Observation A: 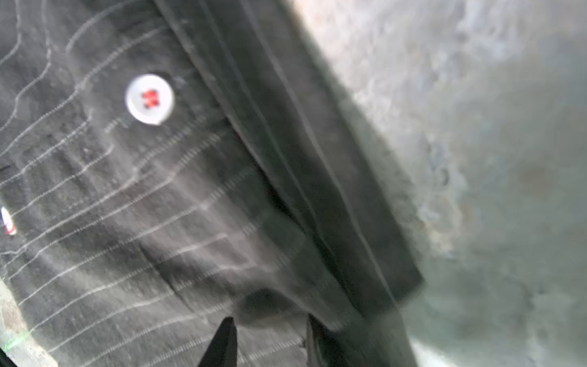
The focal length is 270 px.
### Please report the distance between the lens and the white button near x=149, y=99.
75 millimeters

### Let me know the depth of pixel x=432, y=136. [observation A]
78 millimeters

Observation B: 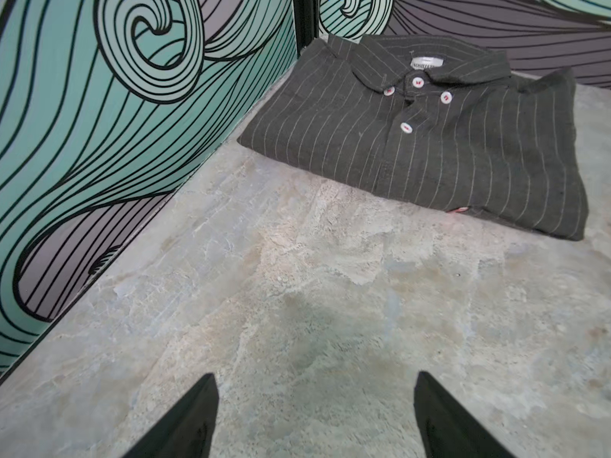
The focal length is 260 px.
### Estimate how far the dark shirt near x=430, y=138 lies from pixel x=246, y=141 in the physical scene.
168 millimeters

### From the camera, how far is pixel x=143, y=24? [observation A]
73 millimeters

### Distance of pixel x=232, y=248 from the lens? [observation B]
218 millimeters

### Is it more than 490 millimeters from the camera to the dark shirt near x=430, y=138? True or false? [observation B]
false

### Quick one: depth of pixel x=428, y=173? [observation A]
81 millimeters

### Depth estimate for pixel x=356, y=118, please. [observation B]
242 millimeters

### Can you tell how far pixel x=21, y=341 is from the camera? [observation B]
227 millimeters

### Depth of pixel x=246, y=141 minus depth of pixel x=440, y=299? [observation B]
65 millimeters

